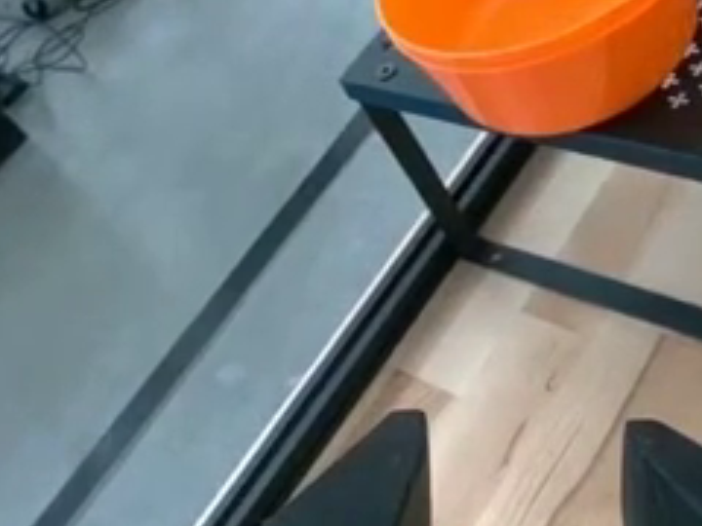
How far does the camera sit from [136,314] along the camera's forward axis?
78.49 inches

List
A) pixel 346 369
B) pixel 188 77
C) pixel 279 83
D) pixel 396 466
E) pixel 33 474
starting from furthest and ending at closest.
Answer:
1. pixel 188 77
2. pixel 279 83
3. pixel 33 474
4. pixel 346 369
5. pixel 396 466

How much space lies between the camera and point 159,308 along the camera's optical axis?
6.470 feet

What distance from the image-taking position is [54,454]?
1855 mm

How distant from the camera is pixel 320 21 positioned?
2.362 metres

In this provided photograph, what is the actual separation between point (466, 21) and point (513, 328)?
163 millimetres

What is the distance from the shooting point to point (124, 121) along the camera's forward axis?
2.484m

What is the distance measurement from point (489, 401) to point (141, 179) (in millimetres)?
1937

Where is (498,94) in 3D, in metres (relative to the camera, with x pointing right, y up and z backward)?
(0.051, 0.057, -0.319)

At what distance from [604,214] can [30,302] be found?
6.251 feet

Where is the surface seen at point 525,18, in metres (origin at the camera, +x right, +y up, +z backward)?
(0.069, 0.096, -0.370)

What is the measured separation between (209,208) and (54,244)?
43.3cm

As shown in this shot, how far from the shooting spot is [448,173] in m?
0.525

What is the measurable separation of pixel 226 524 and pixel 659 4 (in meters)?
0.311

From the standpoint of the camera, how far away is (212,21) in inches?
102.12

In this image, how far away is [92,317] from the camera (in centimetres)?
205.3

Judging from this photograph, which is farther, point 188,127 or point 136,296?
point 188,127

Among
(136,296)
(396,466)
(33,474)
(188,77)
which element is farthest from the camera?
(188,77)

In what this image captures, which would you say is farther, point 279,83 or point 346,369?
point 279,83

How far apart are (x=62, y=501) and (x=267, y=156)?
827 mm

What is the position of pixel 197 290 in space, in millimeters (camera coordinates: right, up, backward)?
(-303, -57, -1950)

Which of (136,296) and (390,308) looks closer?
(390,308)

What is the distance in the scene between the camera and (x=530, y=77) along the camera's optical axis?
1.009 feet
